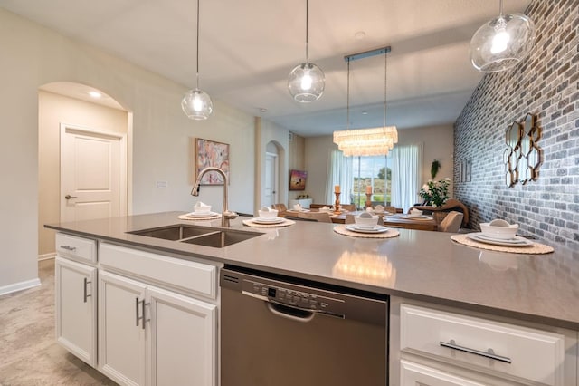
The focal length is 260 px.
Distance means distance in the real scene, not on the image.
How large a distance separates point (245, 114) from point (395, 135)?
3.25 meters

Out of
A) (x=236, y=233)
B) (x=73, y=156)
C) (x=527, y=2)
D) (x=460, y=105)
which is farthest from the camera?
(x=460, y=105)

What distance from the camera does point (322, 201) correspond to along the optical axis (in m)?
8.42

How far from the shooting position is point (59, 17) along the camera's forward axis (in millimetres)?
2551

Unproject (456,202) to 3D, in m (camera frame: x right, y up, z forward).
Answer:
(3.12, -0.18, 4.78)

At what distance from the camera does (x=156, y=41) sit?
2.94m

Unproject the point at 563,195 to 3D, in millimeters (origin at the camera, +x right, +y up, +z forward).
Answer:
(1890, -16, 1767)

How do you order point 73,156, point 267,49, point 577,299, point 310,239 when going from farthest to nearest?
point 73,156 > point 267,49 > point 310,239 > point 577,299

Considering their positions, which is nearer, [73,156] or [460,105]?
[73,156]

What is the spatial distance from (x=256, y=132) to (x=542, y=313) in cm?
591

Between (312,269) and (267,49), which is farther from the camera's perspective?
(267,49)

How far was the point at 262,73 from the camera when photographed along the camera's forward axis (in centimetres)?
378

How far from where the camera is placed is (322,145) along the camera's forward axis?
8539 mm

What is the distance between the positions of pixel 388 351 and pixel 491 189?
3.78 m

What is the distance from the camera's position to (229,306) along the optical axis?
99 cm

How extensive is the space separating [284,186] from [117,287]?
6198 mm

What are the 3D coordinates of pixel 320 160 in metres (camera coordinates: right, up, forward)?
(1.05, 1.08, 8.57)

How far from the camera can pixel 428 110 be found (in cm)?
544

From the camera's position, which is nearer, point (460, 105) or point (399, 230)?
point (399, 230)

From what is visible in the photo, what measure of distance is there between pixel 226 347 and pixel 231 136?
186 inches

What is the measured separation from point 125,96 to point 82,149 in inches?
61.1

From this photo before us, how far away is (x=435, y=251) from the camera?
110 centimetres

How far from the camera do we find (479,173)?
4.14 metres
